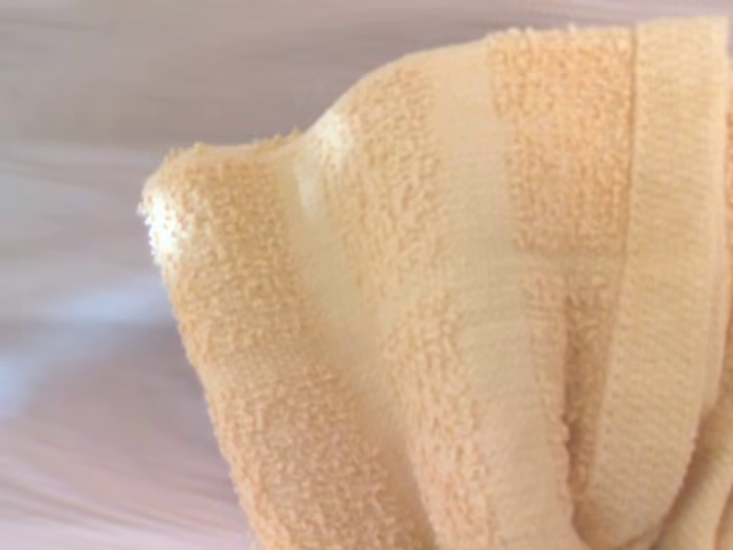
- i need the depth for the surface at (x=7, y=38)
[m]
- 0.207 metres
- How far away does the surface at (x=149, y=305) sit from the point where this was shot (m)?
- 0.183 metres
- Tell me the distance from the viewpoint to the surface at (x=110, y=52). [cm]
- 20.3 centimetres
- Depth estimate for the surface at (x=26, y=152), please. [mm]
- 197 millimetres
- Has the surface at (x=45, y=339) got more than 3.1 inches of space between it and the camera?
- yes
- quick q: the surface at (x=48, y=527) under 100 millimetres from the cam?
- no
